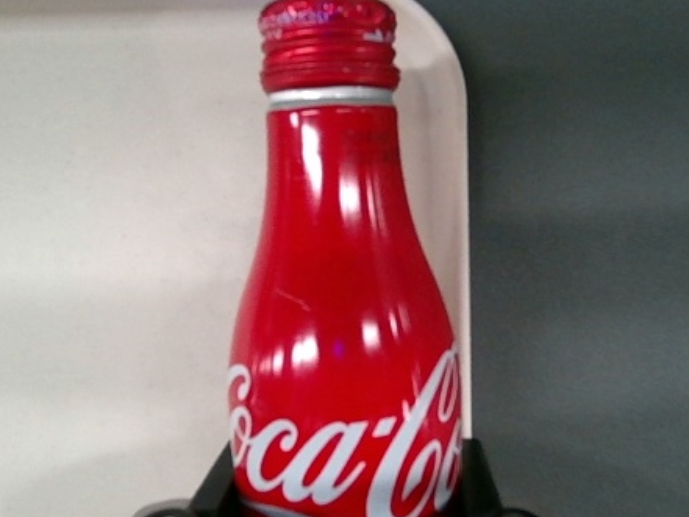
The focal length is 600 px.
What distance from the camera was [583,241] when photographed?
0.179m

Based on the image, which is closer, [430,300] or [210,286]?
[430,300]

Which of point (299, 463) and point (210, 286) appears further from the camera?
point (210, 286)

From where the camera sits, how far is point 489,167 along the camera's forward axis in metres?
0.181

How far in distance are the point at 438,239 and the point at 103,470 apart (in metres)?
0.126

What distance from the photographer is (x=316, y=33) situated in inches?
4.37

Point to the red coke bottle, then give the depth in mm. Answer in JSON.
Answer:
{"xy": [342, 356], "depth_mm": 109}

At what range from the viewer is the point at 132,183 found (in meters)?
0.187

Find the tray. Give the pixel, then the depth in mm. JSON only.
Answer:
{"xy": [67, 278], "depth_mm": 190}

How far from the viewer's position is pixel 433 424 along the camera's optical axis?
11.4 centimetres

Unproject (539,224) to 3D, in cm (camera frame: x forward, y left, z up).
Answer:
(18.0, -6.0, 1.0)

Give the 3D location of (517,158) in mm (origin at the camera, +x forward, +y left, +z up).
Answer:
(180, -53, 30)

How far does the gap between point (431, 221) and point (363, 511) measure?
94 mm

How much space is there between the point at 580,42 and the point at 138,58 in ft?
0.437

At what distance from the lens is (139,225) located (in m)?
0.188

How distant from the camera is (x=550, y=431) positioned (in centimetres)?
18.1

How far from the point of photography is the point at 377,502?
0.110 m

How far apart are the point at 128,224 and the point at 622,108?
0.506 feet
